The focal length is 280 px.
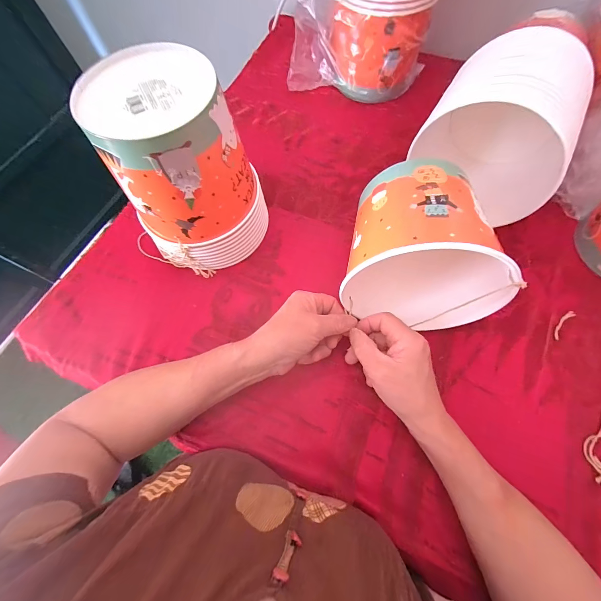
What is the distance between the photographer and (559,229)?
1.342ft

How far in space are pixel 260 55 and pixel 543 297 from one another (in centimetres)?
70.3

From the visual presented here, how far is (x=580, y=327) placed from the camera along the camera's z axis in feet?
1.17

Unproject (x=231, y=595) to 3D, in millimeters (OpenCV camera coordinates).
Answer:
(-41, 176, 169)

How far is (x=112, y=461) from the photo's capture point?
0.28m

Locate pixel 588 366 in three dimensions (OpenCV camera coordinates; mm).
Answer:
(347, 79, 340)

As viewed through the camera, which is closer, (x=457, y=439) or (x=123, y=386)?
(x=457, y=439)

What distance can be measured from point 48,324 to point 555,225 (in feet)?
2.40

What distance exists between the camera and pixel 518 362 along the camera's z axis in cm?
34.5

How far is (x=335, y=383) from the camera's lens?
339mm

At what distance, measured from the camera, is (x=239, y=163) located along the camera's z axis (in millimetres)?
321

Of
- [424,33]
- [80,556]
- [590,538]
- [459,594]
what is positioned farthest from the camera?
[424,33]

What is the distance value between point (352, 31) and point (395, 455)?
0.61 meters

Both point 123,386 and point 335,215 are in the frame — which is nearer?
point 123,386

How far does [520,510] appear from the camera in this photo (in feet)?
0.79

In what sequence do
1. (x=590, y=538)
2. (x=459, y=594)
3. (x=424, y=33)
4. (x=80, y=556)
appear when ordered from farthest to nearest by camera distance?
1. (x=424, y=33)
2. (x=590, y=538)
3. (x=459, y=594)
4. (x=80, y=556)

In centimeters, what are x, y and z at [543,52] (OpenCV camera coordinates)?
(25.7, -26.3, 30.0)

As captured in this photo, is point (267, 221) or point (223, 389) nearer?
point (223, 389)

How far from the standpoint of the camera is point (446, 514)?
28.6 centimetres

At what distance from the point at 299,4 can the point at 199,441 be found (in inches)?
26.32

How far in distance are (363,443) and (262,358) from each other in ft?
0.50

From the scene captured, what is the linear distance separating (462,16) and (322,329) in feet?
2.54

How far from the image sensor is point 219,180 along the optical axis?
0.983 ft
